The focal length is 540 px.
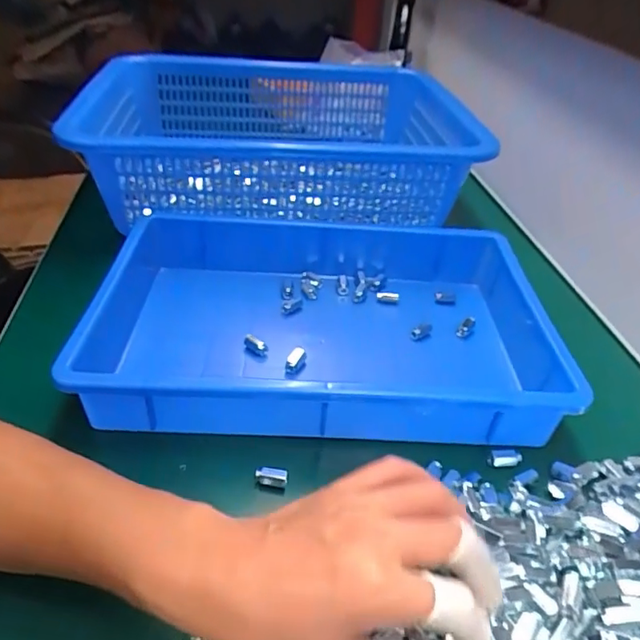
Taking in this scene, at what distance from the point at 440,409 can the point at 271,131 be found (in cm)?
56.8

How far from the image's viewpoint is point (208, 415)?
36.9cm

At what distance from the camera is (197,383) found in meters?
0.349

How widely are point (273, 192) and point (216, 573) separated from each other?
45.9cm

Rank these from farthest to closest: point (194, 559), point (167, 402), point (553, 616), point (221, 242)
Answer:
point (221, 242) → point (167, 402) → point (553, 616) → point (194, 559)

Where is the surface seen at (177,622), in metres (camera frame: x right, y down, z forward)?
(-0.062, 0.131, 0.232)

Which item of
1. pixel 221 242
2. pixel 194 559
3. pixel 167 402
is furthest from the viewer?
pixel 221 242

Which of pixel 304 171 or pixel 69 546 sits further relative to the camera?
pixel 304 171

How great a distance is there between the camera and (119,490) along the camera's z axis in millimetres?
271

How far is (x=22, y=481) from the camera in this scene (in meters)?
0.270

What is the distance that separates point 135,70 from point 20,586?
68.6 centimetres

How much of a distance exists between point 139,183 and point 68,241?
0.510 ft

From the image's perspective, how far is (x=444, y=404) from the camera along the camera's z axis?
0.362 meters

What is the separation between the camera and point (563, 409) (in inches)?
14.24

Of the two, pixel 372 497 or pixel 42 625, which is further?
pixel 42 625

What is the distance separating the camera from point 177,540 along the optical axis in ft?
0.812

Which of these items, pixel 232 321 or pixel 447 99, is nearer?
pixel 232 321

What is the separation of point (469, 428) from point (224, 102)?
0.618 m

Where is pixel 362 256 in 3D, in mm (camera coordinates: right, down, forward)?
(44, -66, 555)

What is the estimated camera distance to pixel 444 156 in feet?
1.730

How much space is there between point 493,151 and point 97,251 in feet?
1.494

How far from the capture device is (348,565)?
0.223 metres

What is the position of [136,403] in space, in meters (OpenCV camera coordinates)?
(-0.123, 0.056, 0.359)
